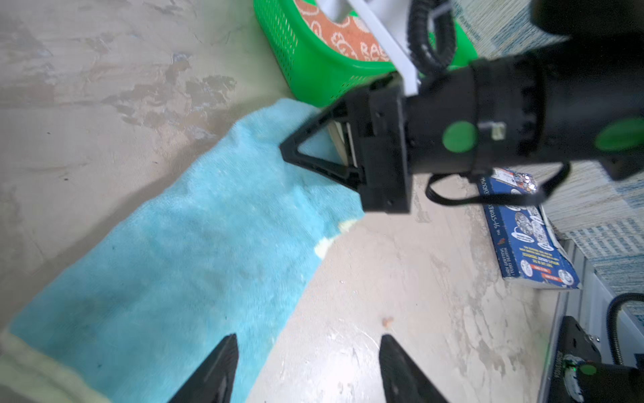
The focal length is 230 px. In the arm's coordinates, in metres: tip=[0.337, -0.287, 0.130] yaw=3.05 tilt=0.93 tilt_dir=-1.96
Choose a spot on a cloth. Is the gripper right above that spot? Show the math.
Cloth: at (202, 270)
Spot straight below the gripper: (259, 312)
Offset right in the picture ≈ -0.048 m
Offset up in the picture ≈ 0.029 m
Picture right, in the arm's axes = (cos(yaw), sin(yaw)) = (cos(3.05), sin(3.05)) = (-0.996, 0.091)
Picture up, in the arm's axes = (-sin(yaw), cos(yaw)) = (-0.091, -0.996)
Move = offset right · picture right + offset up · picture up = -0.048 · (-0.996, 0.091) + 0.029 · (-0.091, -0.996) = (0.045, -0.033) m
Goal = tip + move = (0.337, -0.287) + (0.045, -0.033) = (0.382, -0.320) m
Distance to move = √(0.045² + (-0.033)²) = 0.056 m
Lined up (within 0.02 m)? 0.056 ≥ 0.02, so no
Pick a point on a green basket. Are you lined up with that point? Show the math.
Green basket: at (320, 73)
Spot straight below the gripper: (259, 312)
Offset right in the picture ≈ 0.043 m
Offset up in the picture ≈ 0.225 m
Picture right, in the arm's axes = (cos(yaw), sin(yaw)) = (cos(3.05), sin(3.05)) = (-0.996, 0.091)
Picture up, in the arm's axes = (-sin(yaw), cos(yaw)) = (-0.091, -0.996)
Move = offset right · picture right + offset up · picture up = 0.043 · (-0.996, 0.091) + 0.225 · (-0.091, -0.996) = (-0.063, -0.220) m
Goal = tip + move = (0.337, -0.287) + (-0.063, -0.220) = (0.274, -0.507) m
Distance to move = √((-0.063)² + (-0.220)²) = 0.229 m
Lined up (within 0.02 m)? 0.229 ≥ 0.02, so no
